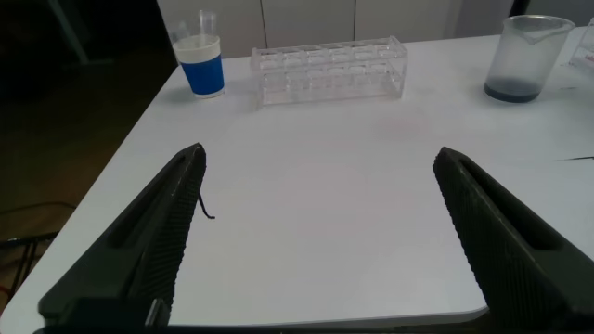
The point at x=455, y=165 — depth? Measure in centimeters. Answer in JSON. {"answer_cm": 10.2}
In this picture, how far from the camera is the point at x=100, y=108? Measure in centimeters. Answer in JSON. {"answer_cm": 217.7}
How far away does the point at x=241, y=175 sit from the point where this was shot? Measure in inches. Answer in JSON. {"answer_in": 14.6}
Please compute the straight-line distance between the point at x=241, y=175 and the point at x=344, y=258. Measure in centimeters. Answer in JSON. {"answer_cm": 16.3}
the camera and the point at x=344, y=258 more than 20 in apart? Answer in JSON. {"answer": false}
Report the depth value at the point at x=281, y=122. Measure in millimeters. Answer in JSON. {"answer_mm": 454}
